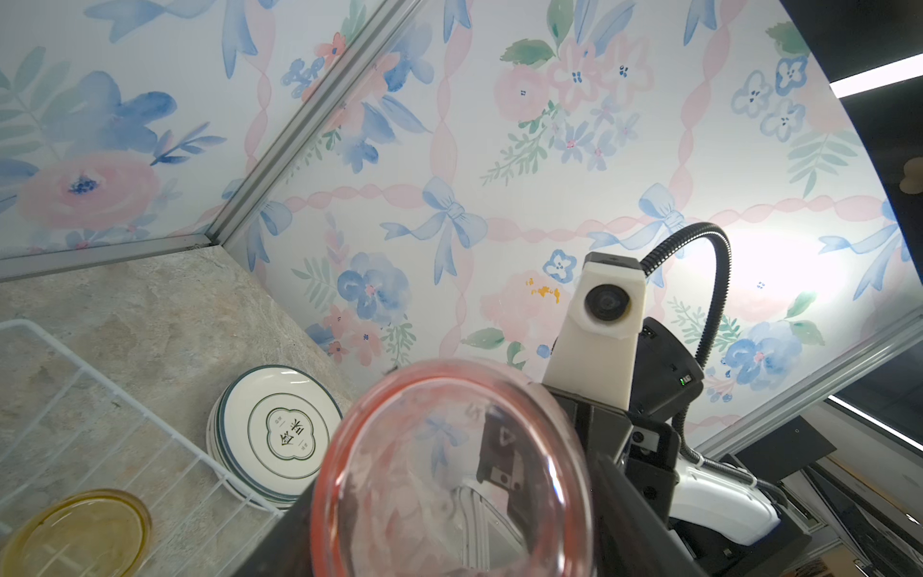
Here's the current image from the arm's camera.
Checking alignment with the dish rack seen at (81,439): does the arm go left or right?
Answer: left
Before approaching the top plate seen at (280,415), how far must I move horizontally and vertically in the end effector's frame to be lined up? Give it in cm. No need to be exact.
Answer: left by 24 / down by 25
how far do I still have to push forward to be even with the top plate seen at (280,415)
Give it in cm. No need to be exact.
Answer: 27
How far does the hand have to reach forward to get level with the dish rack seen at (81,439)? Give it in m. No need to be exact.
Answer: 0.16
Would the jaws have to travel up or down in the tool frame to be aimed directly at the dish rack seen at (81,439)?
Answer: down
